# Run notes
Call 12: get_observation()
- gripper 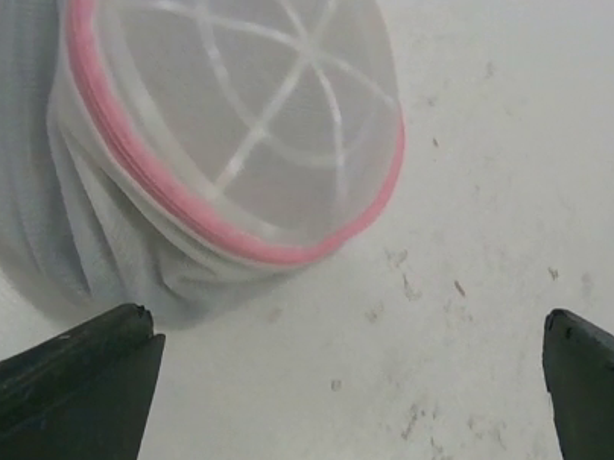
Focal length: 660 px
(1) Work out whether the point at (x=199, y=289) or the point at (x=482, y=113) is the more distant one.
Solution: The point at (x=482, y=113)
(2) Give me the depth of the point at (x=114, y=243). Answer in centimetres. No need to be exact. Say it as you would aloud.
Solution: Twenty-three centimetres
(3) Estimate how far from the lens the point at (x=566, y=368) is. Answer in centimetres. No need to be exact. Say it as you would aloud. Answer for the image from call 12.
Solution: Thirteen centimetres
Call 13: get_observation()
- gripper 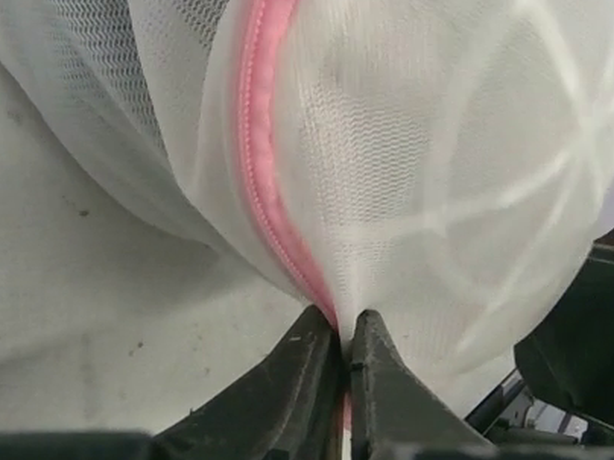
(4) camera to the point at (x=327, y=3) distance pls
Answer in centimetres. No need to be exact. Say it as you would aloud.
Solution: Twelve centimetres
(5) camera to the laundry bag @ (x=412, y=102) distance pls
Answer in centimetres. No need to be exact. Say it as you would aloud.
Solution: Thirteen centimetres
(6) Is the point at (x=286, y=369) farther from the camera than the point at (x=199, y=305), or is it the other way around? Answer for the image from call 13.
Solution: The point at (x=199, y=305)
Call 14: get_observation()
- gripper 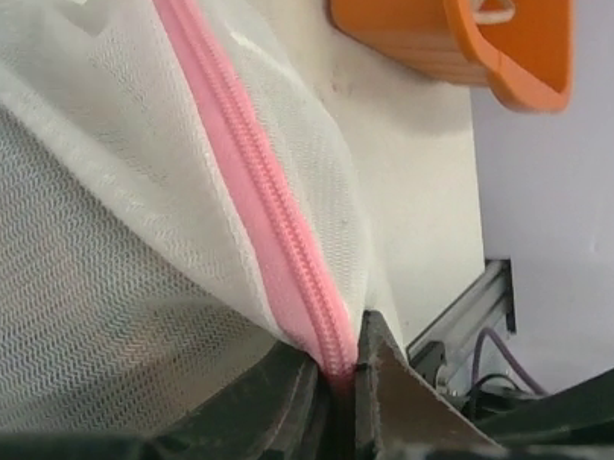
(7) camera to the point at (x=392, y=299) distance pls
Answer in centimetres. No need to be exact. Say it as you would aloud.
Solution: Fifty-two centimetres
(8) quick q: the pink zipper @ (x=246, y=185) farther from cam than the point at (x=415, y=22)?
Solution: No
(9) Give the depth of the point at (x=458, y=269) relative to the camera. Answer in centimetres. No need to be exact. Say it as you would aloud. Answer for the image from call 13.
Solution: Fifteen centimetres
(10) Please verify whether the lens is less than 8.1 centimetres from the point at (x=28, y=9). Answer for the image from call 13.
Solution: No
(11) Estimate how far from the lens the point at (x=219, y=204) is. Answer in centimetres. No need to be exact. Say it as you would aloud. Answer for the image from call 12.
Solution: Twenty-three centimetres
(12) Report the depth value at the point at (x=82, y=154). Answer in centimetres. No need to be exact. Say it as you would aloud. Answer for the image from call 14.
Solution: Eleven centimetres
